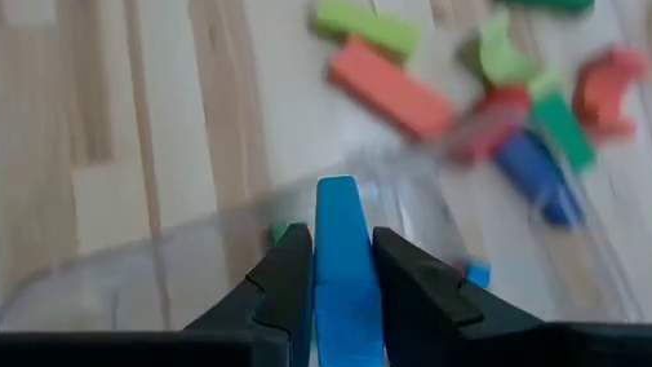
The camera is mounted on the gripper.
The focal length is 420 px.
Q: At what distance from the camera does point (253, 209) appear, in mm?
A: 270mm
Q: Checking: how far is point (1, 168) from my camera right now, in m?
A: 0.243m
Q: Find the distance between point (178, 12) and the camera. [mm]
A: 278mm
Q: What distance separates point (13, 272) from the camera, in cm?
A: 23.7cm
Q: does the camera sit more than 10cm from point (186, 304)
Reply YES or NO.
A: YES
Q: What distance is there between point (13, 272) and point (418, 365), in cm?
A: 25.8cm
